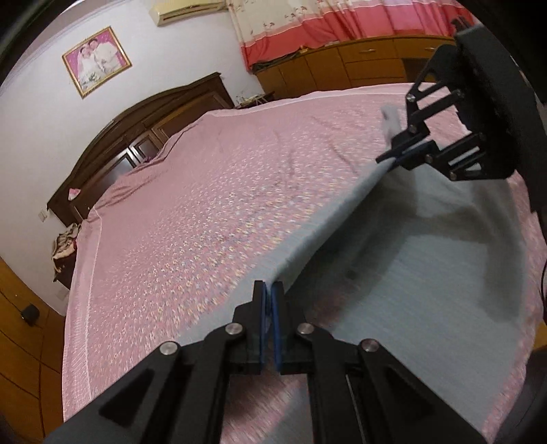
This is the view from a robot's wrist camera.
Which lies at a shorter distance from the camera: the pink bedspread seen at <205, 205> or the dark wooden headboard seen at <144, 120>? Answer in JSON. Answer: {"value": "pink bedspread"}
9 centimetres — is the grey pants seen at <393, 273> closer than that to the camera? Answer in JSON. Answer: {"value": false}
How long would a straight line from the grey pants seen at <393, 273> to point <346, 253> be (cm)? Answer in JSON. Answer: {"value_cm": 5.3}
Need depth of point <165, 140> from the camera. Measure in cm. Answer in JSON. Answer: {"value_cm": 146.7}
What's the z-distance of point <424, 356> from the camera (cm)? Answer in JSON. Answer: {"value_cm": 10.1}
